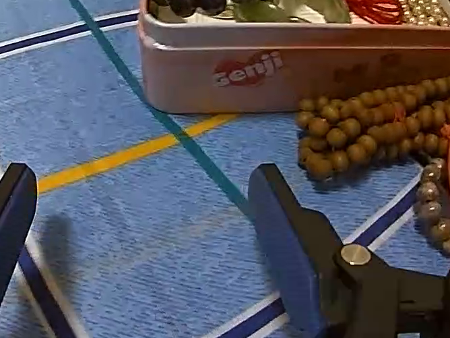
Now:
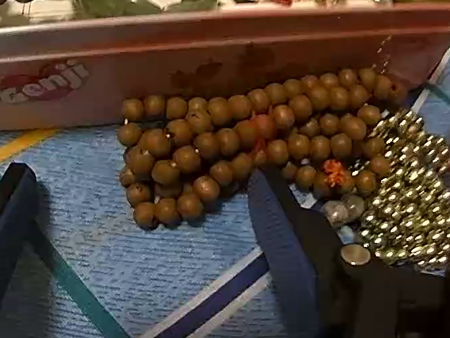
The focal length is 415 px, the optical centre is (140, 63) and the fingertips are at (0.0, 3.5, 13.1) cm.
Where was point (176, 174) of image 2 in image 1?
[344, 138]
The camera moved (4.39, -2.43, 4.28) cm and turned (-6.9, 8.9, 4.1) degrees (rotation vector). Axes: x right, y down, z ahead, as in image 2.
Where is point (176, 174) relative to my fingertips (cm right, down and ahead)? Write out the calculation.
Same point in image 1: (344, 138)
Lens distortion: significant, but it mostly cancels in the depth
Corrected for the turn = (344, 138) rotated by (6.9, -8.9, -4.1) degrees = (270, 73)
Shift in y = 73 - 174 = -101 px
Pixels from centre = 73 - 63 = 10 px
Depth = (focal length * move down - pixels from centre * move ahead) / shift = (415 * (-2.43) - 10 * 4.28) / (-101) = (-1008.45 - 42.8) / (-101) = -1051.25 / (-101) = 10.4 cm
Right of the camera = (x - centre x) * depth / focal length = (176 - 140) * 10.4 / 415 = 0.9 cm
Down from the camera = (y - centre y) * depth / focal length = (174 - 63) * 10.4 / 415 = 2.8 cm
From the fingertips = (right, down, depth) - fingertips = (0.9, 2.8, 10.4) - (0.0, 3.5, 13.1) = (0.9, -0.7, -2.7) cm
Between the fingers? maybe
